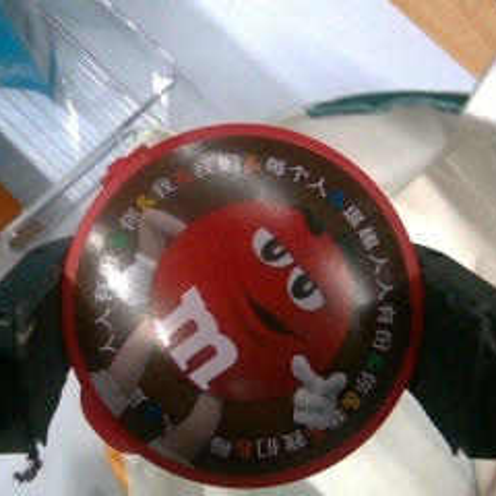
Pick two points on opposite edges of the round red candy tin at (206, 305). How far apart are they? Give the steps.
Actual size ≈ 6.6 cm
Edge pixels: (65, 305), (420, 305)
Apparent size = 420 - 65 = 355 px
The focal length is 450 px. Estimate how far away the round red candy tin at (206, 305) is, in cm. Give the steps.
Depth = focal length * actual size / apparent size = 450 * 6.6 / 355 = 8.4 cm
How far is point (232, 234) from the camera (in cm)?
8.3
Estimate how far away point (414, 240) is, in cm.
25.5
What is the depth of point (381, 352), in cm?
8.2
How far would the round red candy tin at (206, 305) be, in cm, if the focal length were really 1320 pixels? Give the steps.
Depth = focal length * actual size / apparent size = 1320 * 6.6 / 355 = 24.5 cm
